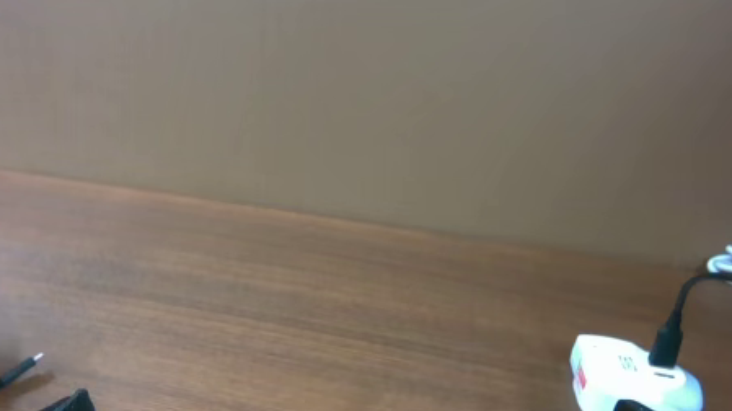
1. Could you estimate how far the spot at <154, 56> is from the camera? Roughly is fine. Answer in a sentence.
The spot at <154, 56> has a depth from the camera of 61 cm.
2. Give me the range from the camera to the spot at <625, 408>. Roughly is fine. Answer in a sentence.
The distance between the lens and the spot at <625, 408> is 9 cm.
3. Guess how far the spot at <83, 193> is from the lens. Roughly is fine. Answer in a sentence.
In camera coordinates, the spot at <83, 193> has a depth of 64 cm.
